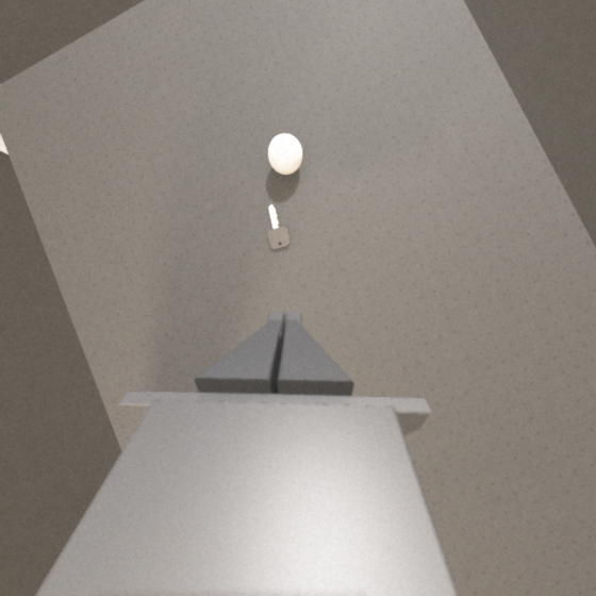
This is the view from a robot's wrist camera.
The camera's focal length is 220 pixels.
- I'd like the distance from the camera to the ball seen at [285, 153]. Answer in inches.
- Roughly 9.7 in
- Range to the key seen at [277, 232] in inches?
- Roughly 11.0 in
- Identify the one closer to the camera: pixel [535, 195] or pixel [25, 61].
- Pixel [535, 195]
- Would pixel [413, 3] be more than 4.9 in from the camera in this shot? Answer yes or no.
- Yes
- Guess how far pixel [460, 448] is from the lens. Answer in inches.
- Roughly 10.2 in
